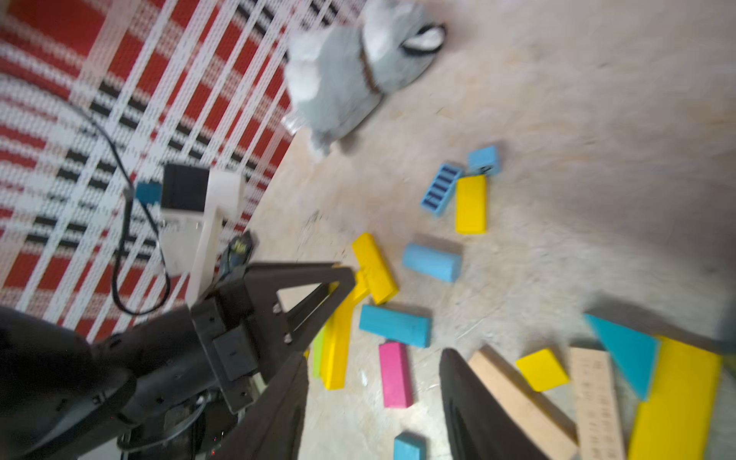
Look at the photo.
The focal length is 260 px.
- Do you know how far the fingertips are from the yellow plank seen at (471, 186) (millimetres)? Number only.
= 247
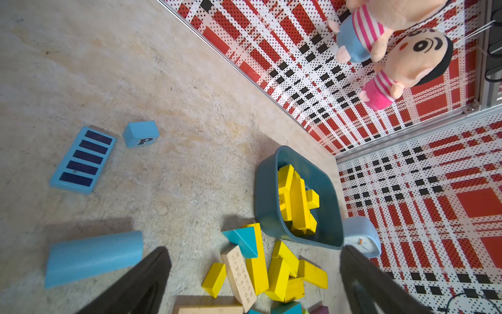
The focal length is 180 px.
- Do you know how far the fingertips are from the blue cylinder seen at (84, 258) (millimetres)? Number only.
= 142
